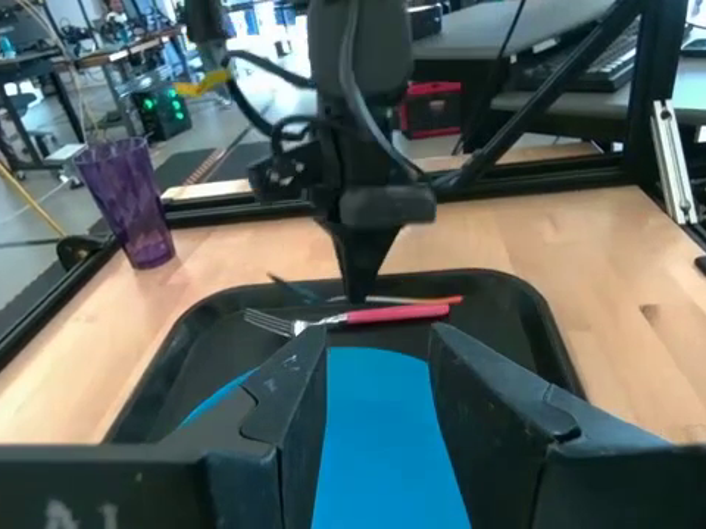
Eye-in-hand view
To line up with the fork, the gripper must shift right.
